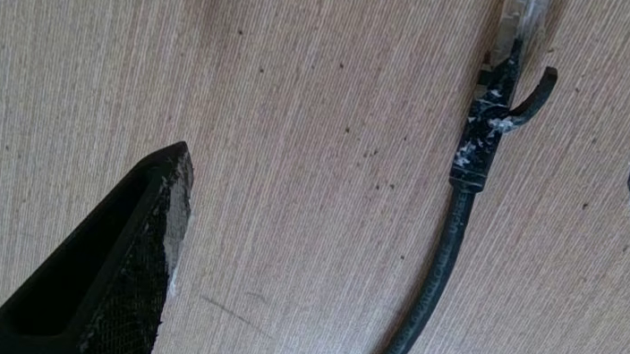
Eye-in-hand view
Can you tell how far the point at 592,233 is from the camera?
~143 millimetres

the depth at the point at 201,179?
~155 millimetres

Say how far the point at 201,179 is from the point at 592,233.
~102 millimetres

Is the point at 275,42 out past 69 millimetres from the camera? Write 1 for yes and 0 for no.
1

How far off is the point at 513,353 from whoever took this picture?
~160 millimetres

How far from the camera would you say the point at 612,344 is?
~154 millimetres

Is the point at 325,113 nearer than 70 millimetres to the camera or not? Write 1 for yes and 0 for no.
0

